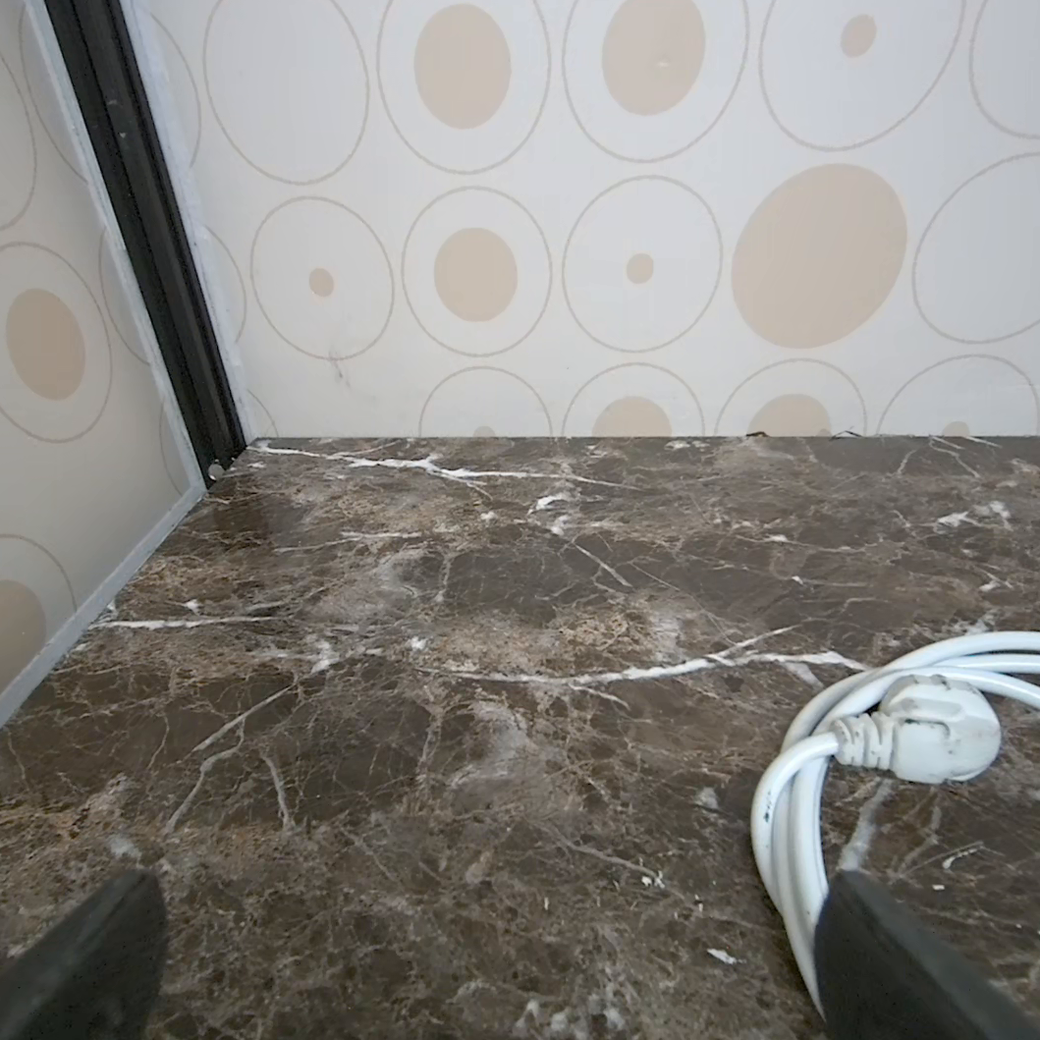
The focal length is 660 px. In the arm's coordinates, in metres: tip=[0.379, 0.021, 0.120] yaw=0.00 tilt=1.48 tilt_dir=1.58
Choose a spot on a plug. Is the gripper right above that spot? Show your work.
Plug: at (932, 732)
Spot straight below the gripper: below the image
Error right in the image ~ 0.139 m
Error up in the image ~ 0.092 m
Image right, in the arm's axes = (cos(yaw), sin(yaw)) = (cos(0.00), sin(0.00)) = (1.000, 0.000)
Image up, in the arm's axes = (-sin(yaw), cos(yaw)) = (0.000, 1.000)
Move = error right * image right + error up * image up = 0.139 * (1.000, 0.000) + 0.092 * (0.000, 1.000) = (0.139, 0.092) m
Goal = tip + move = (0.379, 0.021) + (0.139, 0.092) = (0.518, 0.113) m
Length of the move = sqrt(0.139**2 + 0.092**2) = 0.167 m
Lined up (within 0.02 m)? 0.167 >= 0.02, so no
